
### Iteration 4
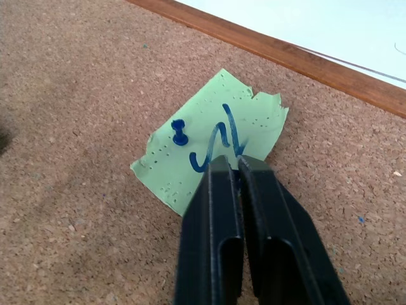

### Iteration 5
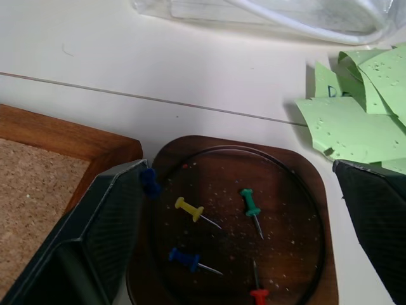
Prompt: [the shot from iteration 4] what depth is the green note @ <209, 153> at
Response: That's 11.9 centimeters.

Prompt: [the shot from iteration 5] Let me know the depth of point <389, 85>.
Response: The depth is 17.1 centimeters.

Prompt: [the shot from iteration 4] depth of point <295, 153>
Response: 11.9 centimeters from the camera.

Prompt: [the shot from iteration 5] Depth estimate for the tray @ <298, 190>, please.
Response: Around 13.8 centimeters.

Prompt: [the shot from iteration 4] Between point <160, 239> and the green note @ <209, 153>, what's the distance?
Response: The distance is about 4.4 centimeters.

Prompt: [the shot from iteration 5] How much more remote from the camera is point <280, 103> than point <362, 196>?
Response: by 10.2 centimeters

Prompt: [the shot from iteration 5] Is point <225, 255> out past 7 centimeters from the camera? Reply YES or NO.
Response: YES

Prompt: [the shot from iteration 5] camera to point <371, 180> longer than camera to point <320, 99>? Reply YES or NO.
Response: NO

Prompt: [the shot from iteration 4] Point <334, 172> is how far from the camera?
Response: About 11.3 centimeters from the camera.

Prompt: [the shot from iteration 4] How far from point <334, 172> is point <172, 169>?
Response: Looks like 7.3 centimeters.

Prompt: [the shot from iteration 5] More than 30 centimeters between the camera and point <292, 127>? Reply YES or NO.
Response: NO

